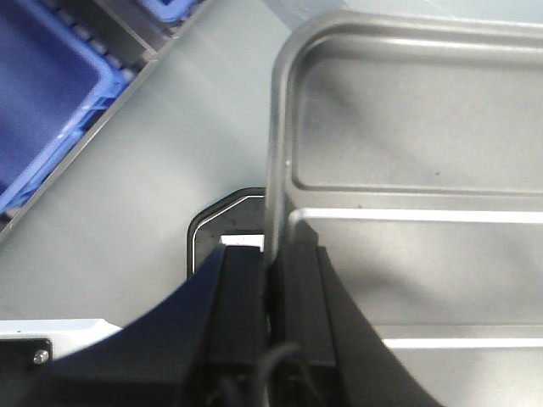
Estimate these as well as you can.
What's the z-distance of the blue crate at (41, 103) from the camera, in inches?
29.9 inches
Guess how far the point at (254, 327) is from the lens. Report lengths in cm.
8.3 centimetres
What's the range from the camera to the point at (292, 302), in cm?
8.8 centimetres
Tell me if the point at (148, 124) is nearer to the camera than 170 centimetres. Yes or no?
Yes
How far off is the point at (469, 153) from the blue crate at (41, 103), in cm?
78.6 centimetres
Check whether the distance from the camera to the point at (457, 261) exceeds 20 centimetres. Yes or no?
No
